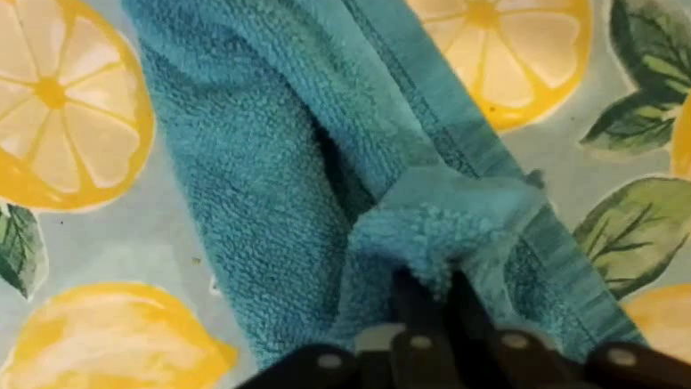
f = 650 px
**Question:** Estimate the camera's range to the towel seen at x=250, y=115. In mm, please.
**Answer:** 201 millimeters

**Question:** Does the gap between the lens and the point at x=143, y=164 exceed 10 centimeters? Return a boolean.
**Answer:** true

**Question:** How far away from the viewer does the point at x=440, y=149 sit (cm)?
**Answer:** 22 centimeters

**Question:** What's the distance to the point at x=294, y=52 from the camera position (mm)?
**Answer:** 196 millimeters

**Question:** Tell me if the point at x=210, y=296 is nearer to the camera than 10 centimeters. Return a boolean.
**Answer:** false

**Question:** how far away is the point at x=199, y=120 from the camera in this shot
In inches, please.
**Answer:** 8 inches

